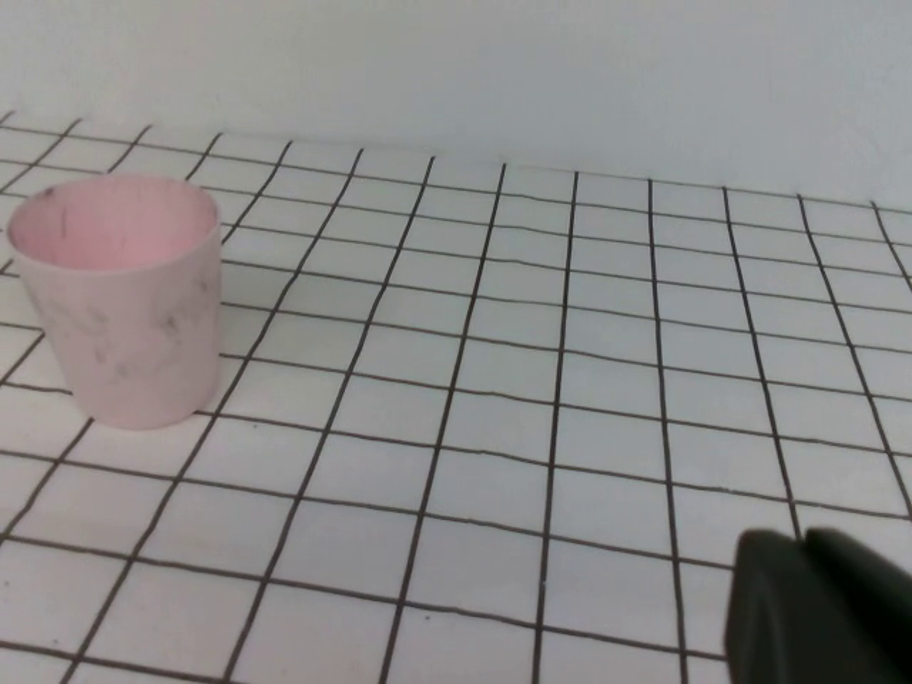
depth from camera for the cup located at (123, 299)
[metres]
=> Roughly 0.304 m.
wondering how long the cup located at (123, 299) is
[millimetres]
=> 101 mm or so.
